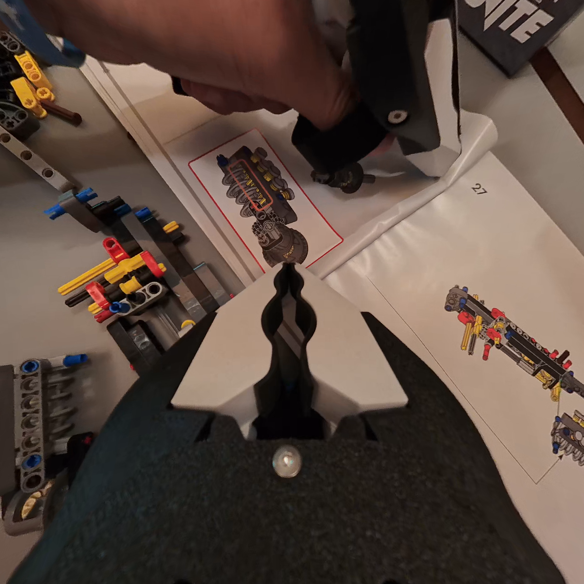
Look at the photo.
> How far is the surface at (445,160) from where the picture was taken? Answer in centimetres.
13.0 cm
> How far is the surface at (125,107) from me, looking through this camera? Answer in centimetres.
15.4 cm
> Depth of the surface at (362,169) from the viewer? Answer in centimetres.
15.7 cm
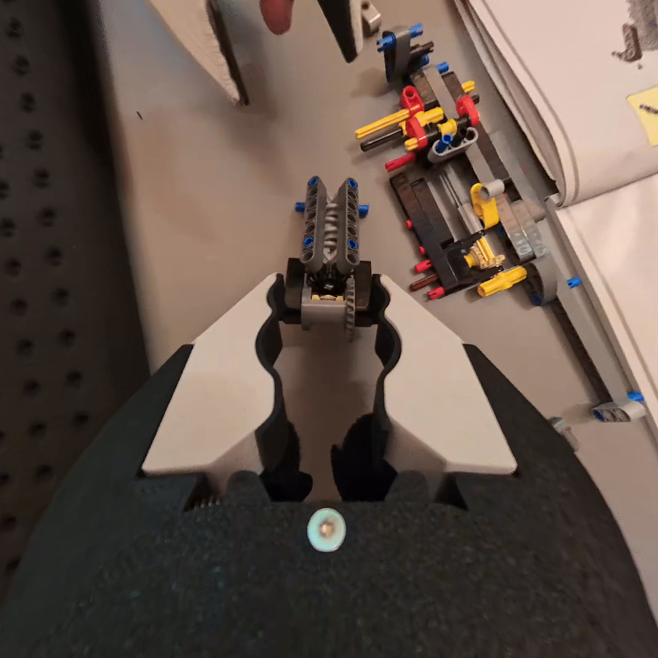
> How far is the surface at (186,14) from where the picture was taken? Answer in centimetres.
8.5 cm
> How far is the surface at (437,454) from me, looking through this camera? Answer in centimetres.
6.5 cm
> Depth of the surface at (462,318) from the viewer? Answer in centimetres.
17.2 cm
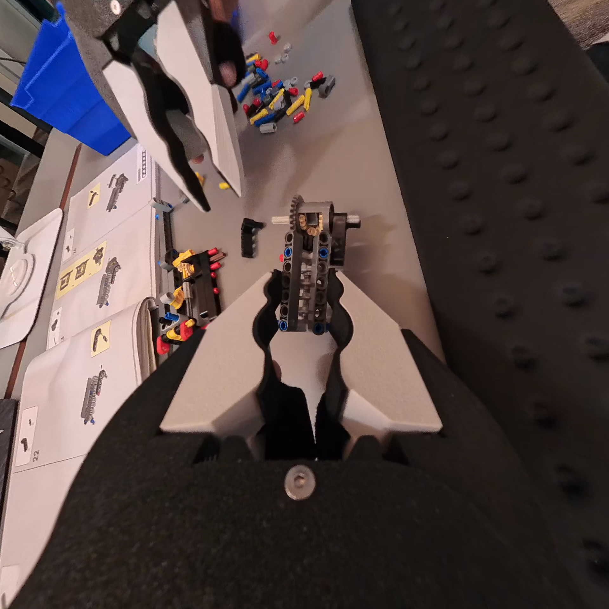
> How far is the surface at (90,355) from where the picture was taken? Answer in centimetres.
25.1 cm
> How far is the surface at (446,153) from me, looking through this camera? Answer in centimetres.
14.3 cm
> Depth of the surface at (522,31) from the viewer? Answer in centimetres.
14.5 cm
